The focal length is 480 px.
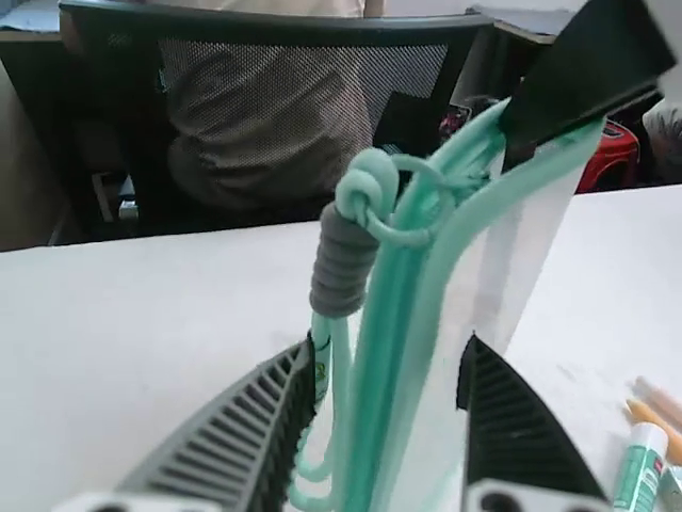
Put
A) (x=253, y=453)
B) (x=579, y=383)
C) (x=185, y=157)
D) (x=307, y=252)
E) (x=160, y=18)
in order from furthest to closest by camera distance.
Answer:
(x=185, y=157) → (x=160, y=18) → (x=307, y=252) → (x=579, y=383) → (x=253, y=453)

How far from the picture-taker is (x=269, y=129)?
740 mm

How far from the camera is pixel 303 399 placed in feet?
0.395

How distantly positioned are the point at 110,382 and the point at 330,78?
1.801 ft

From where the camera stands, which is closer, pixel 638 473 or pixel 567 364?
pixel 638 473

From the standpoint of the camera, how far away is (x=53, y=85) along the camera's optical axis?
104.9cm

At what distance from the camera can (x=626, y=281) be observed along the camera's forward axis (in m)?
0.445

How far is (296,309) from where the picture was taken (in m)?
0.387

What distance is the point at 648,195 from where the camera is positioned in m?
0.593

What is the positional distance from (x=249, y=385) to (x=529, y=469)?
62mm

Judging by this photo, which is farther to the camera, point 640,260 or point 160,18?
point 160,18

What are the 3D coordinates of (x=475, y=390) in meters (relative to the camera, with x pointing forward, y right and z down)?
(0.105, 0.029, 0.029)

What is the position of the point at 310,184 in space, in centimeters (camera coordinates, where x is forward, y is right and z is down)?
(80.1, -5.3, -11.9)

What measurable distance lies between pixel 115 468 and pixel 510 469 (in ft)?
0.851

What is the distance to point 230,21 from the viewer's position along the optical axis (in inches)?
23.87

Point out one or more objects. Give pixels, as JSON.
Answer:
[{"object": "grey cord wrap", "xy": [342, 261]}]

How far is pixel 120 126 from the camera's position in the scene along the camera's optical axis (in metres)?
0.682

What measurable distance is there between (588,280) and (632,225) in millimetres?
136
